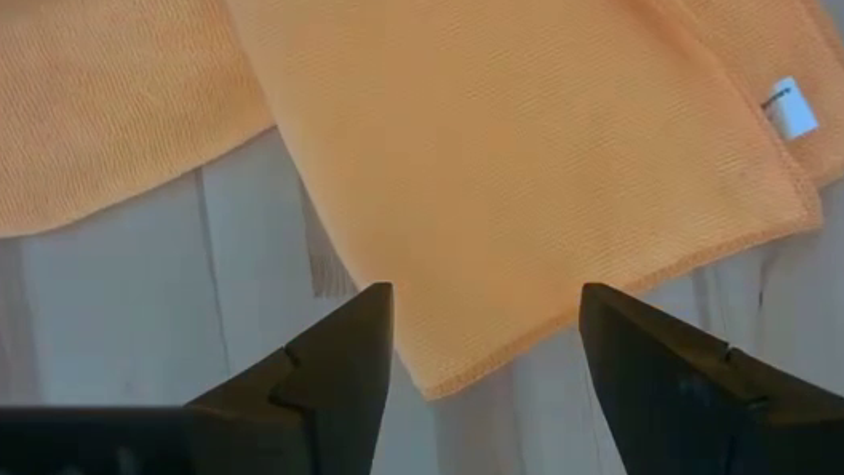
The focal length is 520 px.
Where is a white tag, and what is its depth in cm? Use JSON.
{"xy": [785, 106], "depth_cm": 19.3}
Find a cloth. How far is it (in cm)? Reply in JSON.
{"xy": [517, 71], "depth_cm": 18.9}
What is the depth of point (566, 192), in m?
0.186
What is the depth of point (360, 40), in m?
0.191
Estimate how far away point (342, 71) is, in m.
0.192
